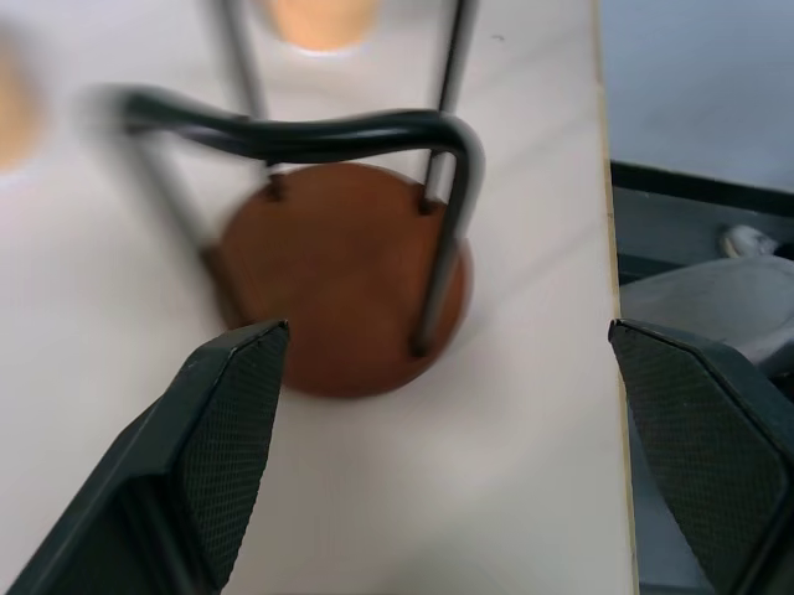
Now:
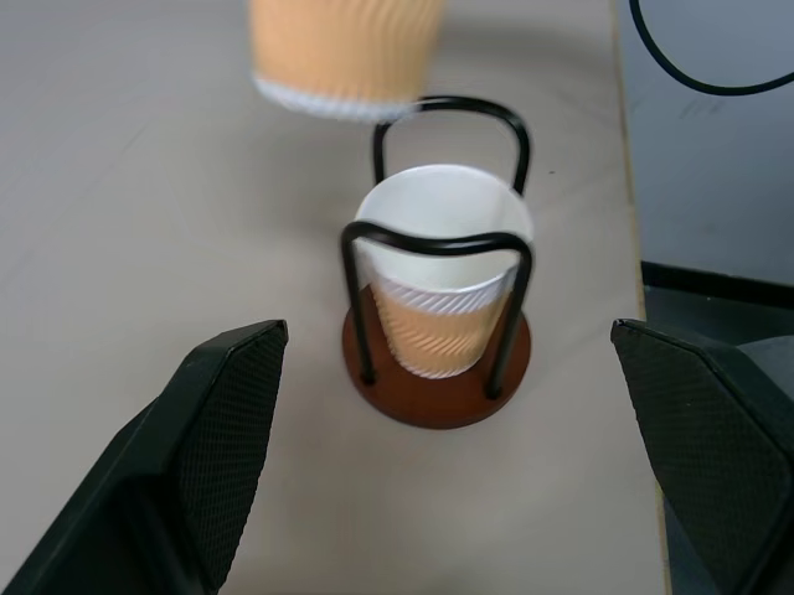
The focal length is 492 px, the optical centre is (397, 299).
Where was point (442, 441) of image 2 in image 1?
[357, 415]
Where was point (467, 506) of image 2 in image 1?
[391, 499]
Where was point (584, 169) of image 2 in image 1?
[541, 33]
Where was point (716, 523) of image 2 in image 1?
on the gripper
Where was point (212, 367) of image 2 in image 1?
on the gripper
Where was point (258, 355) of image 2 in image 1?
on the gripper
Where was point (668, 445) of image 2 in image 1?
on the gripper
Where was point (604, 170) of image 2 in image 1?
[566, 35]
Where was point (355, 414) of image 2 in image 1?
hidden
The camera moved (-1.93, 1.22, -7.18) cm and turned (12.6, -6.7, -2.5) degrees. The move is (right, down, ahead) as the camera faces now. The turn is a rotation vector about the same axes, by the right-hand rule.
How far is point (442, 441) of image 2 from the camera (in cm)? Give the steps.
Match in image 1: (357, 415)
Lens distortion: small
With the camera's turn undone = (357, 415) rotated by (-12.6, 6.7, 2.5) degrees = (406, 536)
Disparity in y = 536 − 441 = 95 px
Pixels from centre = 536 − 299 = 237 px
Depth = (focal length × move down − pixels from centre × move ahead) ÷ disparity = (492 × 1.22 − 237 × (-7.18)) ÷ 95 = (600.24 − (-1701.66)) ÷ 95 = 2301.9 ÷ 95 = 24.2 cm
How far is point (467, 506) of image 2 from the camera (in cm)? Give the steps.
Match in image 1: (391, 499)
Lens distortion: small
With the camera's turn undone = (391, 499) rotated by (-12.6, 6.7, 2.5) degrees = (439, 642)
Disparity in y = 642 − 506 = 136 px
Pixels from centre = 642 − 299 = 343 px
Depth = (focal length × move down − pixels from centre × move ahead) ÷ disparity = (492 × 1.22 − 343 × (-7.18)) ÷ 136 = (600.24 − (-2462.74)) ÷ 136 = 3062.98 ÷ 136 = 22.5 cm
